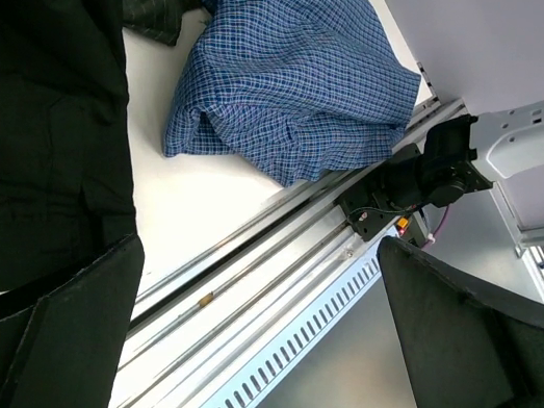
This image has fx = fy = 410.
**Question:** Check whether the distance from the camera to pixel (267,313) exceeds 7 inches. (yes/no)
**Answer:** Yes.

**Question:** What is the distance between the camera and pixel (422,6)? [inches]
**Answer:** About 27.9 inches from the camera.

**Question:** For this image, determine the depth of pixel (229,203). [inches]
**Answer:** The depth is 17.0 inches.

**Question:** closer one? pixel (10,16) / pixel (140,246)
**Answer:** Should be pixel (140,246).

